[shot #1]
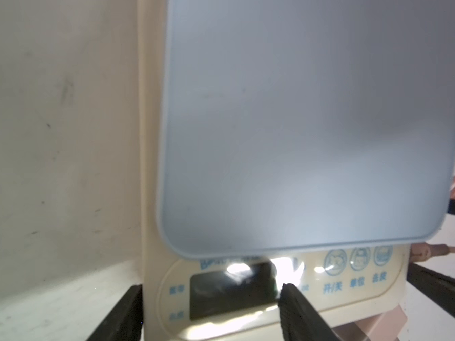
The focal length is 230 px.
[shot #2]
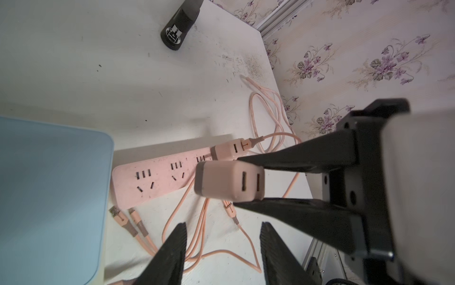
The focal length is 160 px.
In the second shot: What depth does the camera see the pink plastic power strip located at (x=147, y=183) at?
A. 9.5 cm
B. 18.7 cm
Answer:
B.
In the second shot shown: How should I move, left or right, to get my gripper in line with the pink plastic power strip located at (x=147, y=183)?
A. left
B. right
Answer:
A.
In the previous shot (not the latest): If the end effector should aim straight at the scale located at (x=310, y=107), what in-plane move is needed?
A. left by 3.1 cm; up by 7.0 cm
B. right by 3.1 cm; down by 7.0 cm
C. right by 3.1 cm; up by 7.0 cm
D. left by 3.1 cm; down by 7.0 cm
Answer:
C.
